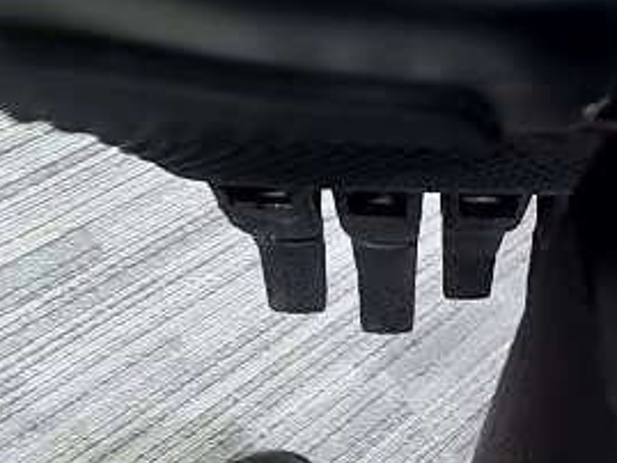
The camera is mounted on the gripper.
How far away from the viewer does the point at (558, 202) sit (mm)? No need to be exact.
About 86 mm.
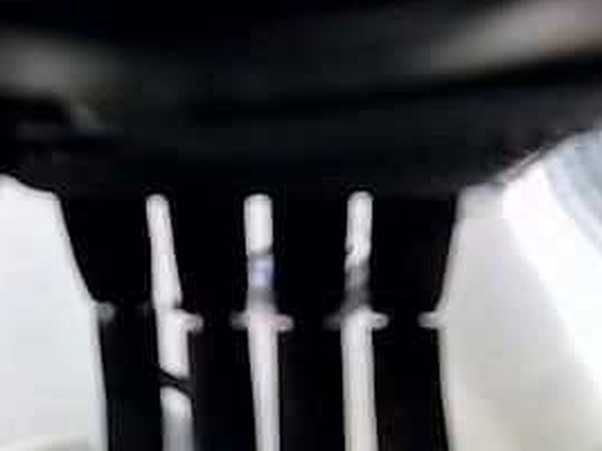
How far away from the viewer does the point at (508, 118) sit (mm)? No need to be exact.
About 73 mm.
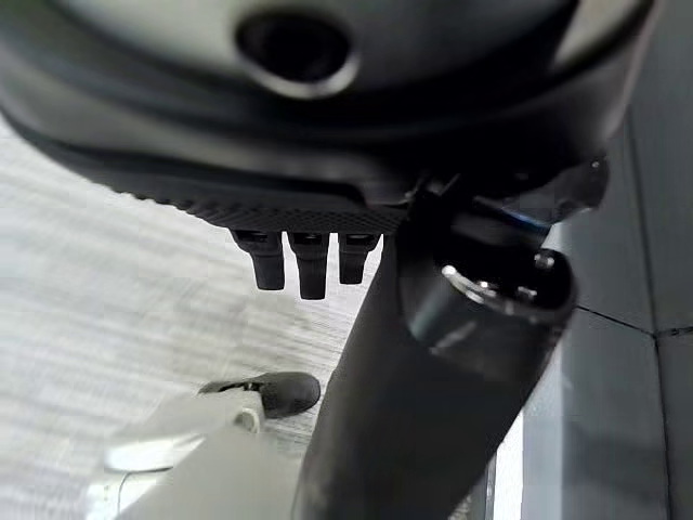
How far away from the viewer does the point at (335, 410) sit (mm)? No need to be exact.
About 74 mm.
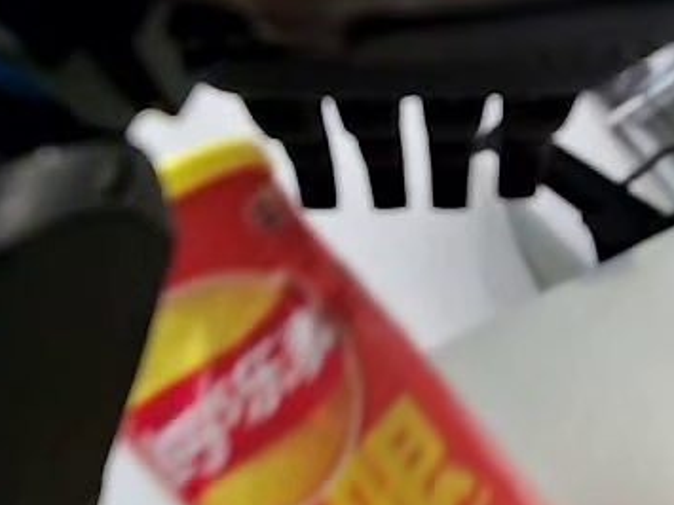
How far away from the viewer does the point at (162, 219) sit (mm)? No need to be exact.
About 70 mm.
